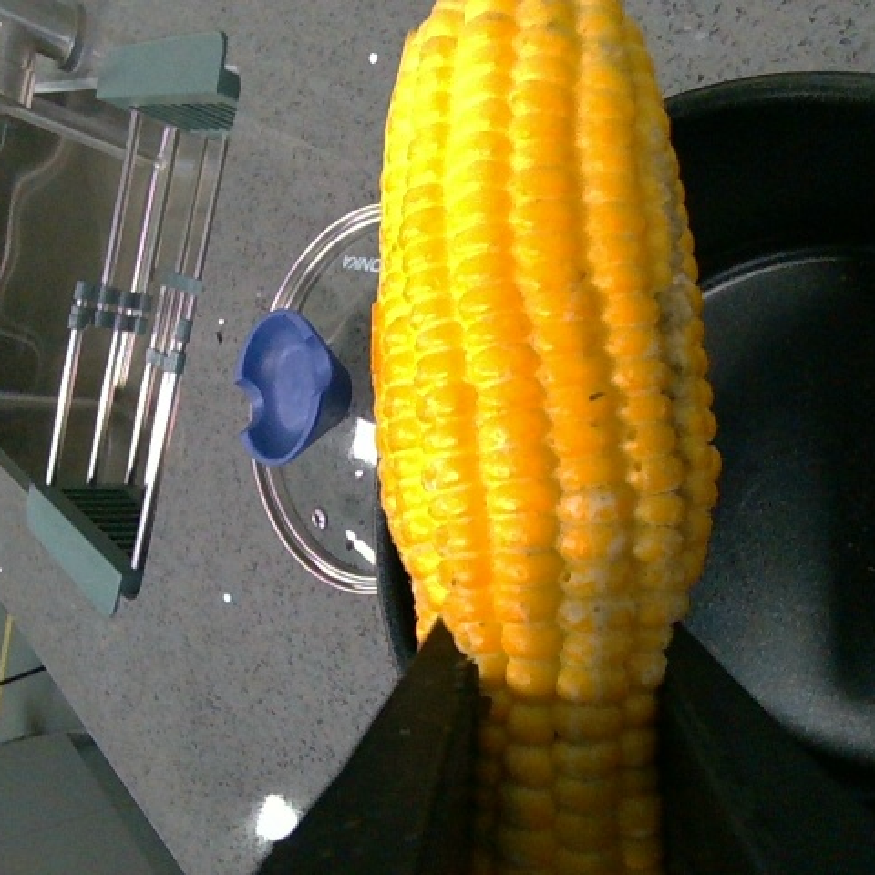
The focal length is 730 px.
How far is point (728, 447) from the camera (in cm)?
20.9
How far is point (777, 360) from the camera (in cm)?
20.1
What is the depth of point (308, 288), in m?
0.352
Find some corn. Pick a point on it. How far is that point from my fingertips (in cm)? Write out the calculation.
Where the fingertips would meet: at (530, 609), depth: about 10.0 cm
Corn: at (547, 423), depth: about 8.0 cm
Forward = object depth - fingertip depth = 8.0 - 10.0 = -2.0 cm
Right of the fingertips: about 0.0 cm
Down from the fingertips: about -2.5 cm
Straight-line distance = sqrt(forward^2 + right^2 + down^2) = sqrt((-2.0)^2 + 0.0^2 + (-2.5)^2) = 3.2 cm
